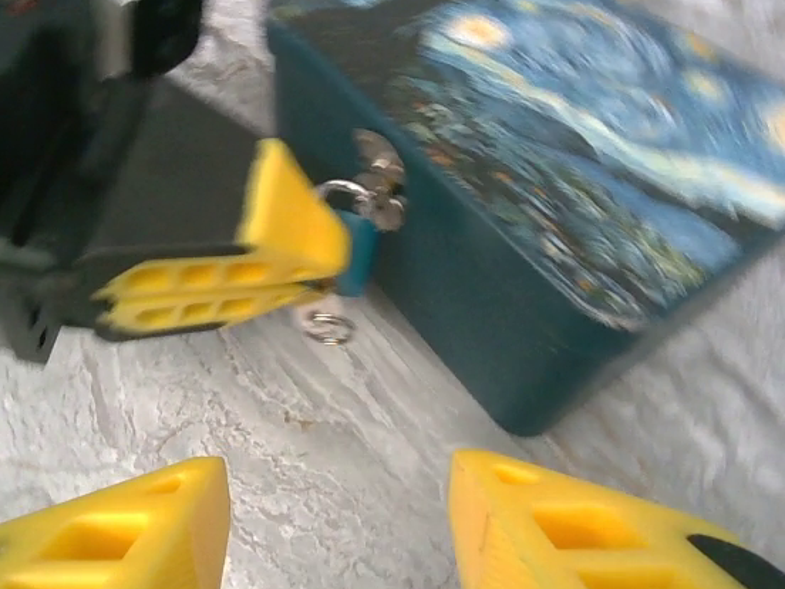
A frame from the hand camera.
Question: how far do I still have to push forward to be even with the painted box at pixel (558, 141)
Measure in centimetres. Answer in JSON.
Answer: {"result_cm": 10.2}

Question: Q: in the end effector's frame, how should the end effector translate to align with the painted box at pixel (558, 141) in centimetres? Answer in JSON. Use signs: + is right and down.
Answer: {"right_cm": 6.9, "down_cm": -3.5}

